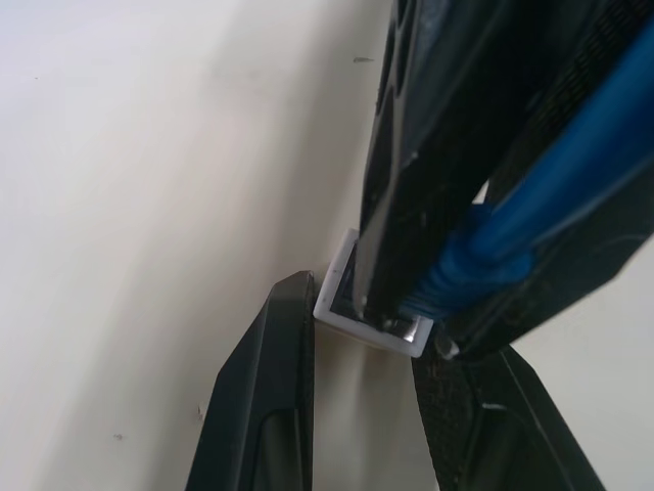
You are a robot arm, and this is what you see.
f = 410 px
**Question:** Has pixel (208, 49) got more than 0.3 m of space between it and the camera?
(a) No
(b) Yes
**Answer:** (a)

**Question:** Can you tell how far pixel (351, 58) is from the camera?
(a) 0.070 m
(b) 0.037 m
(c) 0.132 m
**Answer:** (c)

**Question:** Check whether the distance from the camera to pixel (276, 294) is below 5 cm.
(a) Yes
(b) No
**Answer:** (b)

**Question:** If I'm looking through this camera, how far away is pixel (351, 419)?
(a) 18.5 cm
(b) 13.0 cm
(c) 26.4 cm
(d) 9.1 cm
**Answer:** (d)

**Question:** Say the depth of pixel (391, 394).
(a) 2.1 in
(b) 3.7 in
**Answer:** (b)

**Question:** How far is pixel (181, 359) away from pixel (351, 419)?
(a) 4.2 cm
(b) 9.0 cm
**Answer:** (a)

